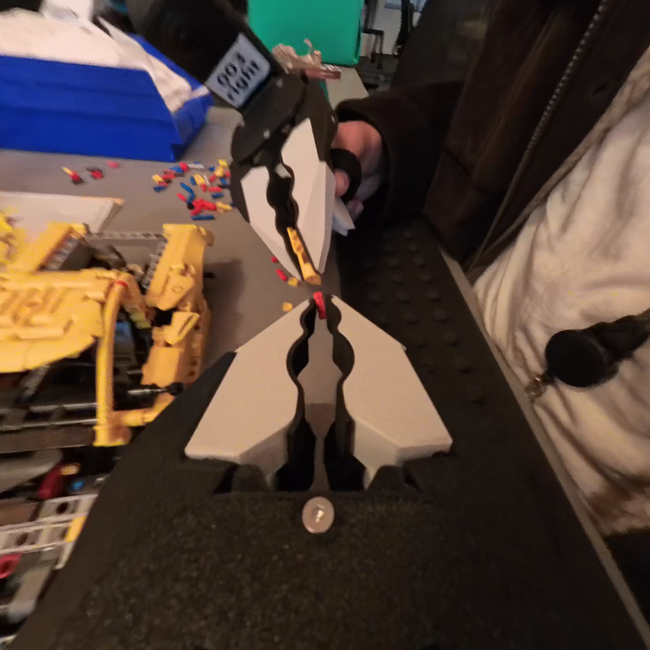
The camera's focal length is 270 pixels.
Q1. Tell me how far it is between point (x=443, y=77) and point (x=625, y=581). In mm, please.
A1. 1184

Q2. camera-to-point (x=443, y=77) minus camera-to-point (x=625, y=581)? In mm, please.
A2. 722

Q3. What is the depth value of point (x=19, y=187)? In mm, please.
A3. 313

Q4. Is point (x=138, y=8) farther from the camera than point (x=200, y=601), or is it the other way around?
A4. point (x=138, y=8)

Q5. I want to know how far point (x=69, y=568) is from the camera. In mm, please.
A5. 46

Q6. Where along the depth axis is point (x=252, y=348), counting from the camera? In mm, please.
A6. 97

